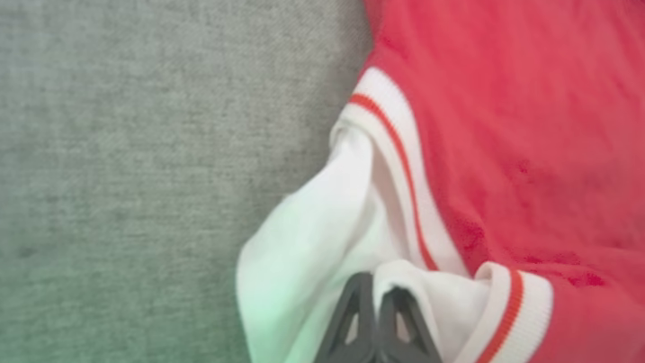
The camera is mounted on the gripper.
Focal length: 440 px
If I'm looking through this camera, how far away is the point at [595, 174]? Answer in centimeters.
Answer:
Looks like 17.3 cm.
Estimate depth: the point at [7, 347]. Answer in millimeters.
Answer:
That's 82 mm.
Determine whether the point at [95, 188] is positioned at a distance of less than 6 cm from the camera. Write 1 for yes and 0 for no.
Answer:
0
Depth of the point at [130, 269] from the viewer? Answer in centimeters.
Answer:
9.3 cm from the camera.
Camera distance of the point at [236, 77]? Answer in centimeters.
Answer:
11.5 cm from the camera.
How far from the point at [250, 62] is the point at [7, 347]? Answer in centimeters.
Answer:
roughly 7.9 cm
